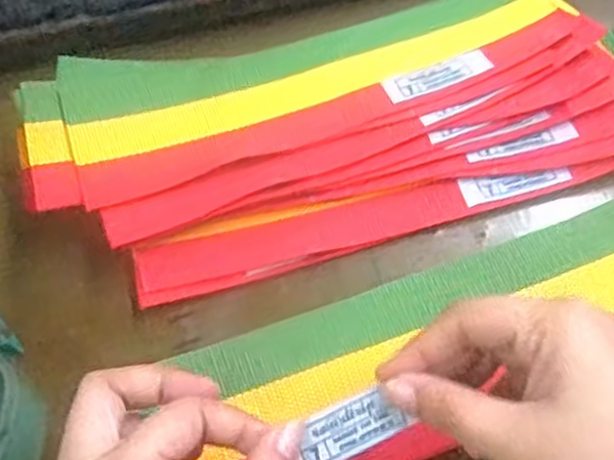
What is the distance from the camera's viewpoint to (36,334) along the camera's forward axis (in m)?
0.371

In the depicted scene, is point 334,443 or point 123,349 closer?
point 334,443

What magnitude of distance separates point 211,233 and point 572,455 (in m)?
0.205

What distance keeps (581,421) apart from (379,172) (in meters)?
0.179

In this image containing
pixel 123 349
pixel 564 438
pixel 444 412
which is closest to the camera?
pixel 564 438

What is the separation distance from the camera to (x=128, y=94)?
409mm

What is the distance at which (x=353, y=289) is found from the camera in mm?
371

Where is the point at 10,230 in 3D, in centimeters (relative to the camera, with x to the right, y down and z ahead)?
(-16.1, 0.0, 40.4)

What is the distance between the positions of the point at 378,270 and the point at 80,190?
0.156 metres

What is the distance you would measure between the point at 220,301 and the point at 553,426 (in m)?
0.185

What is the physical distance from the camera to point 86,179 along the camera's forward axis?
37.2 centimetres

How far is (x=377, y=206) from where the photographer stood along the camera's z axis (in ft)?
1.239

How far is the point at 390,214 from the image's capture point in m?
0.376

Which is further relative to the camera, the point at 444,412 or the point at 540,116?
the point at 540,116

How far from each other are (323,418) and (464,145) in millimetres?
175

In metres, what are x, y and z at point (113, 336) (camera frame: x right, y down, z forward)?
(-0.096, 0.053, 0.369)

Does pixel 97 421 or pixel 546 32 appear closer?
pixel 97 421

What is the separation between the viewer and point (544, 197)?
14.96 inches

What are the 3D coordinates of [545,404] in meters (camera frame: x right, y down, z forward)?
(0.079, 0.057, 0.241)

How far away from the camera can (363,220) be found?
375 mm

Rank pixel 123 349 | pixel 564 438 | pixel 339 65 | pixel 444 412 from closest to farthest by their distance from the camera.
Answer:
pixel 564 438
pixel 444 412
pixel 123 349
pixel 339 65

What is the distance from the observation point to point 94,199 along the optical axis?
36.7cm

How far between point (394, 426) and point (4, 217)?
0.251 m
